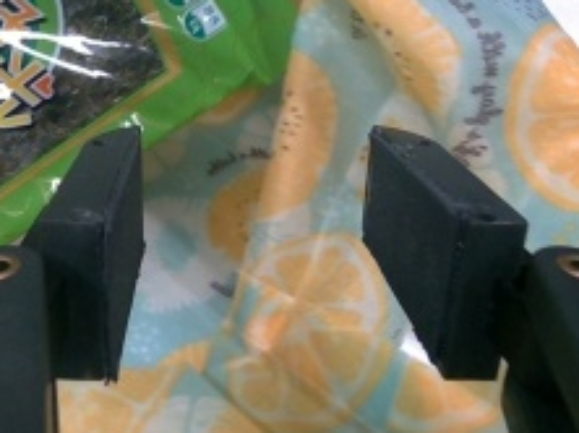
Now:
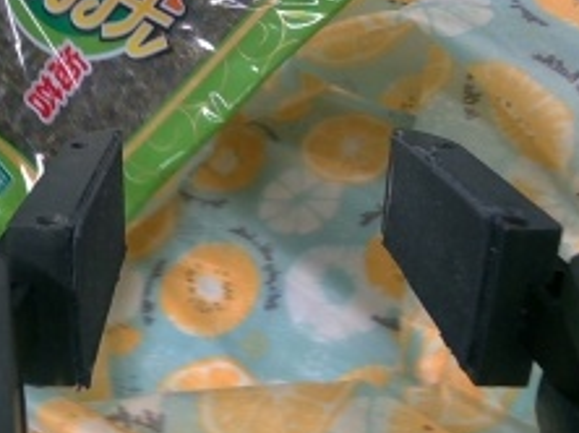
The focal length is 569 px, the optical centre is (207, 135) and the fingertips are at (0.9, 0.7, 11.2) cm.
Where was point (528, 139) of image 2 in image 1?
[406, 75]
